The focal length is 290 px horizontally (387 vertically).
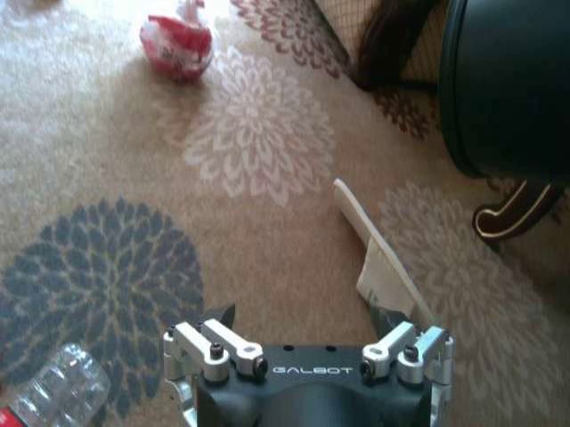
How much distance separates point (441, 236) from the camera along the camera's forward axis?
26.96 inches

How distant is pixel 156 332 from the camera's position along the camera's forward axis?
382 mm

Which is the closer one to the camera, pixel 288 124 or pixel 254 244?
pixel 254 244

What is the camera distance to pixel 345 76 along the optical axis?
3.088ft

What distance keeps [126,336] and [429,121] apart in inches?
39.11

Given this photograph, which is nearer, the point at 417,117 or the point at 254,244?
the point at 254,244

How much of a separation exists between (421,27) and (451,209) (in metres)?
0.422

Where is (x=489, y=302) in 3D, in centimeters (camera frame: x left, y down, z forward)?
(-43.8, 14.0, 62.6)

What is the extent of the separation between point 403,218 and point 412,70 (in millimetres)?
474

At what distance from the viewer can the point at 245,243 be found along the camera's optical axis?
49.8 centimetres

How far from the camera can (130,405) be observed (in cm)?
33.4

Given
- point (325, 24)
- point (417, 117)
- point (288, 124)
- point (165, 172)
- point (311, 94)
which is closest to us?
point (165, 172)

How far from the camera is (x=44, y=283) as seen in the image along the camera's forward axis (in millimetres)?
368

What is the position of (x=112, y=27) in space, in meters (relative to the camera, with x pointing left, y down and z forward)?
(0.417, -0.338, 0.683)

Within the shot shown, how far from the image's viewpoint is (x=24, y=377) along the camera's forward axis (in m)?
0.318

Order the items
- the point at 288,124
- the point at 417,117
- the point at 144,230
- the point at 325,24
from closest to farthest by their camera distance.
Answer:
the point at 144,230 < the point at 288,124 < the point at 417,117 < the point at 325,24

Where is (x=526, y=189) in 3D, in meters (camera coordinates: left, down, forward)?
(-0.547, -0.046, 0.658)

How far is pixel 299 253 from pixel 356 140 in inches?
14.20

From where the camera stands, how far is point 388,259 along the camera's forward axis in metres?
0.474

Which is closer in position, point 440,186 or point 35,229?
point 35,229

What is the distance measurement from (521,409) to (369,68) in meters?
0.737

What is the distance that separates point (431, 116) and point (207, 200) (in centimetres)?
84.8

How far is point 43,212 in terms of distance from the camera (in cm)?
41.4
